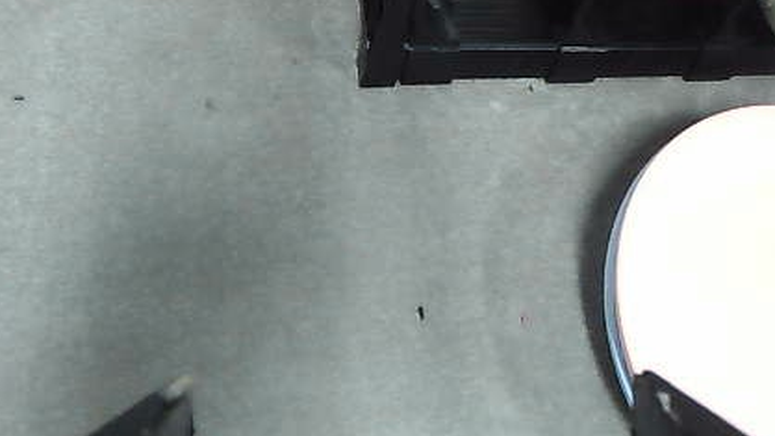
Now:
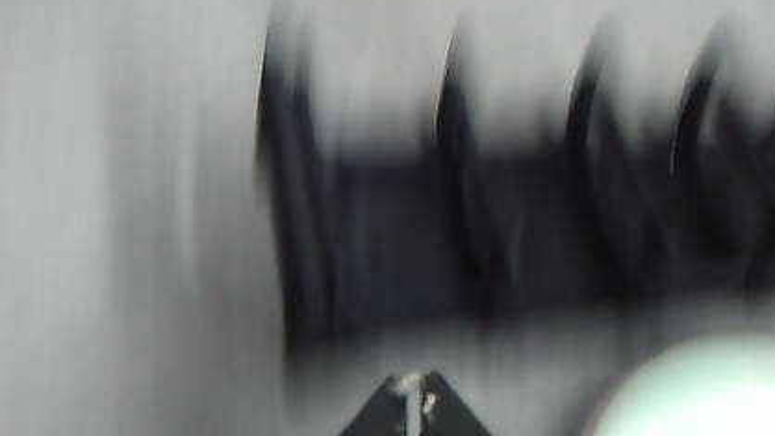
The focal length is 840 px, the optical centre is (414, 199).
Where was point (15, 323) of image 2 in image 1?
[102, 30]
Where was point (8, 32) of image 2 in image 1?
out of view
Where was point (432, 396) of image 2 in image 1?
on the gripper
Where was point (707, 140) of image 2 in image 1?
out of view
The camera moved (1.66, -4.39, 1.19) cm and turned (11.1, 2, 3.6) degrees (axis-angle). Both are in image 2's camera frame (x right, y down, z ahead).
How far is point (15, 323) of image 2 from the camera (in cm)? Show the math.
Match in image 1: (102, 30)
Lens distortion: small
Without the rotation = (102, 30) rotated by (-11.1, -2, -3.6) degrees = (69, 214)
Disparity in y = 214 - 323 = -109 px
Pixels from centre = 214 - 199 = 15 px
Depth = (focal length * move down - pixels from centre * move ahead) / disparity = (840 * (-4.39) - 15 * 1.19) / (-109) = (-3687.6 - 17.85) / (-109) = -3705.45 / (-109) = 34.0 cm
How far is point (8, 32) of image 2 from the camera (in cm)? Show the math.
Match in image 1: out of view, so can't triangulate
Estimated depth ~ 42.6 cm
